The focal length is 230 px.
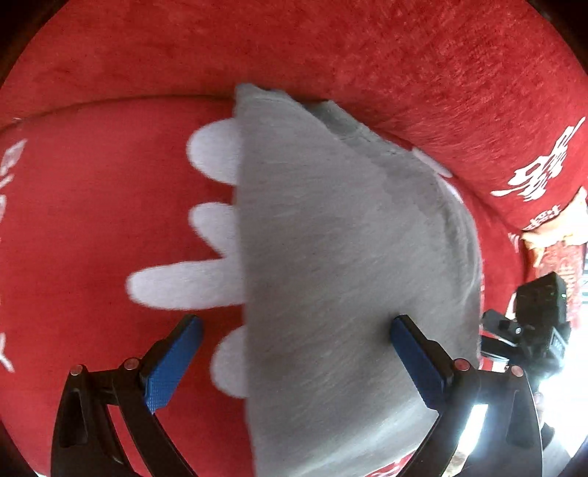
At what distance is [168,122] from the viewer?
12.4 cm

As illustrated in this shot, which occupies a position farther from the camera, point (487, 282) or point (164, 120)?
point (487, 282)

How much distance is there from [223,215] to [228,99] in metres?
0.09

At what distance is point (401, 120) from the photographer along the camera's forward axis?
5.53 inches

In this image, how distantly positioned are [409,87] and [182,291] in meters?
0.18

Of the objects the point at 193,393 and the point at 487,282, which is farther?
the point at 487,282

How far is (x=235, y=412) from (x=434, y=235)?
0.603 feet

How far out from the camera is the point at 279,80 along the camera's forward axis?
11.0cm

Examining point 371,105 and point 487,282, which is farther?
point 487,282

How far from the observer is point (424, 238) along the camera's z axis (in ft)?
0.43

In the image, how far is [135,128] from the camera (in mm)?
114

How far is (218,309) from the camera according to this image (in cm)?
13.0

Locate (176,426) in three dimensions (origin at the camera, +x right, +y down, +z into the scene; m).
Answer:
(-0.082, 0.123, 0.107)

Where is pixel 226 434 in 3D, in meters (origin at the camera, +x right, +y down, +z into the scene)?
(-0.049, 0.134, 0.120)

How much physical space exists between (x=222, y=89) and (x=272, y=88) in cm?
3.4

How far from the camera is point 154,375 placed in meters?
0.07

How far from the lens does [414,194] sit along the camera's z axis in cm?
13.6

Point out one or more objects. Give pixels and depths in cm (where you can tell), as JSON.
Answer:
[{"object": "red backrest", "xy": [330, 48]}, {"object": "small grey garment", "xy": [330, 257], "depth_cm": 10.8}, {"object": "red plush cover", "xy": [92, 219]}]
